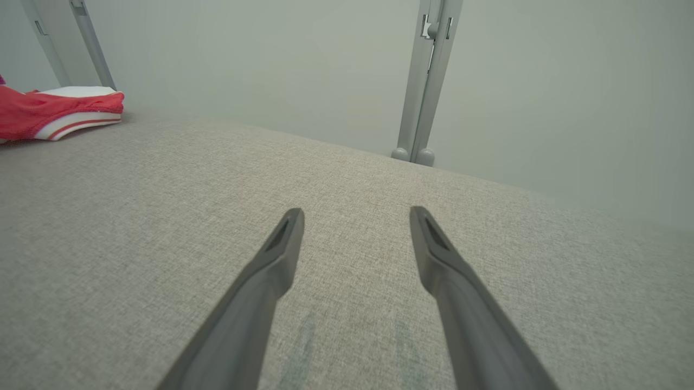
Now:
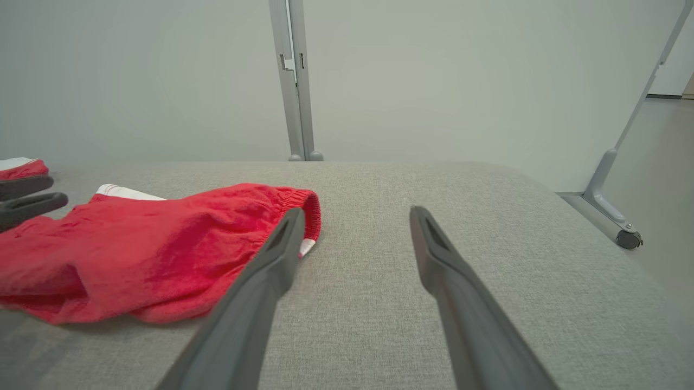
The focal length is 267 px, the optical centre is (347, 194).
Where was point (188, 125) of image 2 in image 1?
[290, 88]
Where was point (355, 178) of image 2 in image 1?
[533, 228]
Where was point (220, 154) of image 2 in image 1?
[316, 127]
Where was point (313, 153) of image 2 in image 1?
[424, 150]
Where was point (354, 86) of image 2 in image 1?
[511, 74]
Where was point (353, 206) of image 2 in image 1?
[546, 298]
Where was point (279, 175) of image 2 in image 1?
[399, 187]
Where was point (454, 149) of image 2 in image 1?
[629, 193]
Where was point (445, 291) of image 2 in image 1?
on the gripper
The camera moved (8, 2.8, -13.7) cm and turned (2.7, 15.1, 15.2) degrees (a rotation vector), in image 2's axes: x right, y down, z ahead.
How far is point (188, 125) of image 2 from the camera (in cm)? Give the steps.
Same point in image 1: (290, 88)
Lens distortion: small
With the camera's turn undone = (290, 88) rotated by (-2.7, -15.1, -15.2) degrees = (185, 121)
Parallax in y = 121 - 125 = -4 px, too small to triangulate
Depth by eye ≈ 69.8 cm
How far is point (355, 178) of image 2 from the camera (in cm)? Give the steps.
Same point in image 1: (533, 228)
Lens distortion: small
With the camera's turn undone = (533, 228) rotated by (-2.7, -15.1, -15.2) degrees = (447, 200)
Parallax in x = 447 - 355 = 92 px
Pixels from centre = 447 - 347 = 100 px
Depth = (focal length * move right - pixels from centre * move ahead) / parallax = (267 * 8 - 100 * (-13.7)) / 92 = (2136 - (-1370)) / 92 = 3506 / 92 = 38.1 cm
